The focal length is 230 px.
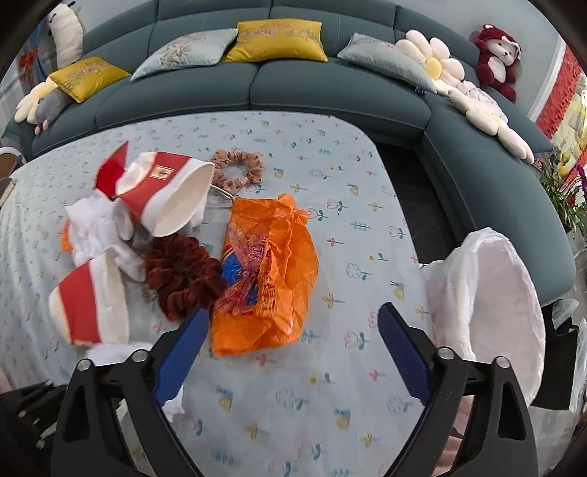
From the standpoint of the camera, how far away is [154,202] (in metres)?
0.161

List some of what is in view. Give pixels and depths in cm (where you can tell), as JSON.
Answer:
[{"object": "beige scrunchie", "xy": [239, 165], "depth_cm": 28.1}, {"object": "teal sofa", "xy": [330, 88], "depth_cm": 64.6}, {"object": "white bin liner", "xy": [492, 294]}]

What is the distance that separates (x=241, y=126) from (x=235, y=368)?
352 mm

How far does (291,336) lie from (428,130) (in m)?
0.909

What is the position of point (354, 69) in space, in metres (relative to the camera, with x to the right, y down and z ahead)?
(0.244, -0.721, 0.694)

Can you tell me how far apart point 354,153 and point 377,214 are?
0.398 ft

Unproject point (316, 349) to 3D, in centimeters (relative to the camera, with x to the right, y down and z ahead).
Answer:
(1.8, 8.6, 17.7)

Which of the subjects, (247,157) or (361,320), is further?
(247,157)

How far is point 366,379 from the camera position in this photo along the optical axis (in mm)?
165

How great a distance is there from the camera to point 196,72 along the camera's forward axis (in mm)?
614

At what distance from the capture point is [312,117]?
373 millimetres

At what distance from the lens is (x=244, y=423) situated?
13.8 centimetres

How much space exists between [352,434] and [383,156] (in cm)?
119.3

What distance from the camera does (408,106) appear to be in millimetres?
671

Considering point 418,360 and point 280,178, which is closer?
point 418,360

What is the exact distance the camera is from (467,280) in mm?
186

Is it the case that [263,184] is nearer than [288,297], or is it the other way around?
[288,297]

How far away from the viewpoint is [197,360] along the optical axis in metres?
0.161
